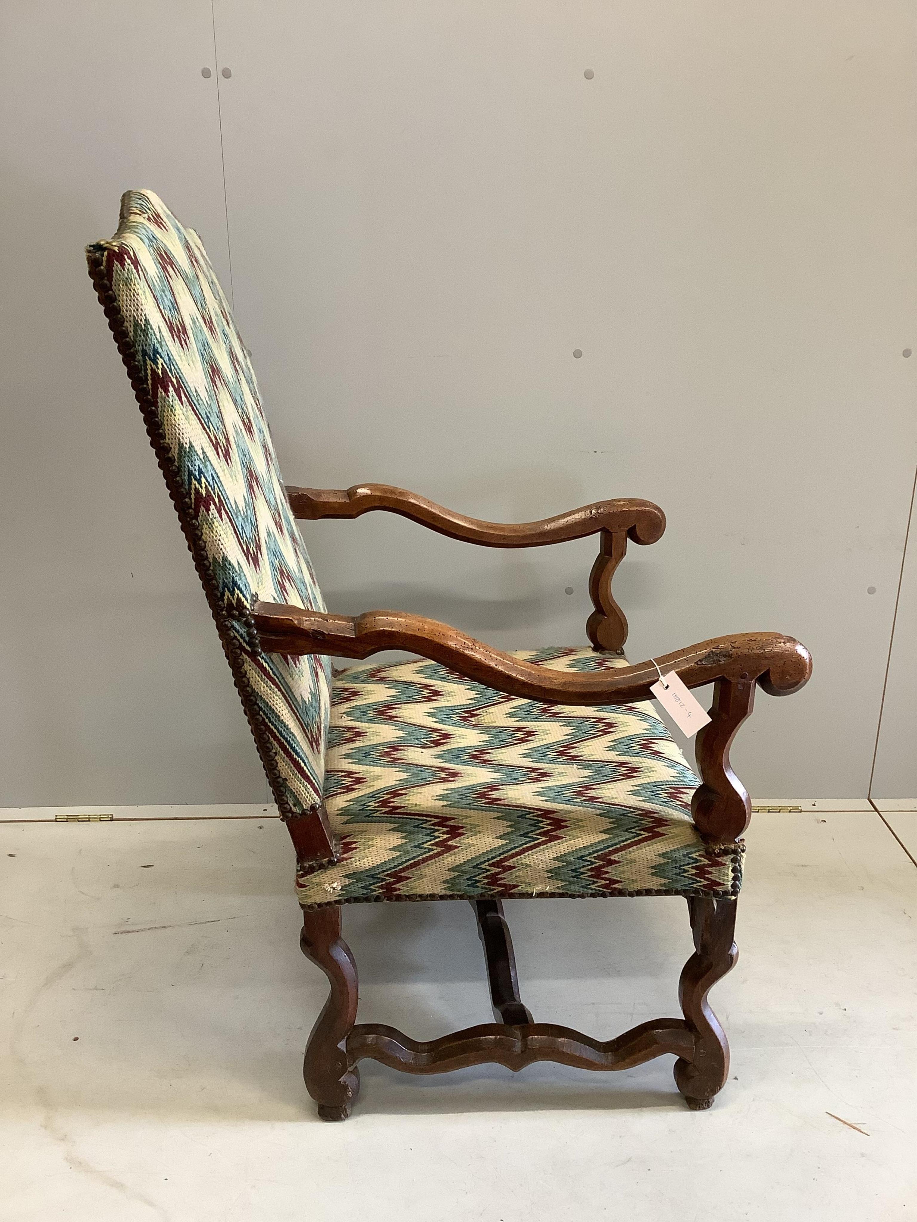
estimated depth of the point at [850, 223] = 2.26 m
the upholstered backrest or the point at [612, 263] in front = the upholstered backrest
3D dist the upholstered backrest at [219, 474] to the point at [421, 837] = 0.49 m
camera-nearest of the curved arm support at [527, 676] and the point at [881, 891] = the curved arm support at [527, 676]
